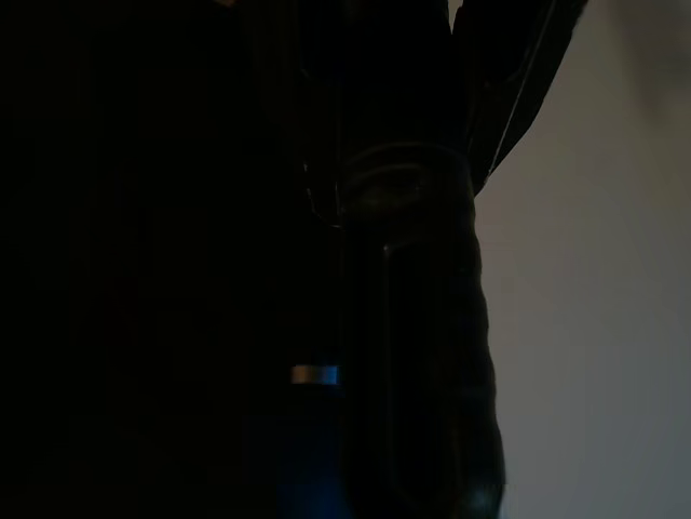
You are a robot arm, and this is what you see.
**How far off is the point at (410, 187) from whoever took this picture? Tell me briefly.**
It's roughly 2.5 inches from the lens.

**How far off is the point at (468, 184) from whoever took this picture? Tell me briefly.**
It's roughly 2.5 inches from the lens.

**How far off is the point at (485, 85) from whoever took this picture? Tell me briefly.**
It's roughly 2.6 inches from the lens.

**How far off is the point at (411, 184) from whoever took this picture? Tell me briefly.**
It's roughly 2.5 inches from the lens.

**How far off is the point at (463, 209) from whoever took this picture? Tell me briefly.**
It's roughly 2.5 inches from the lens.

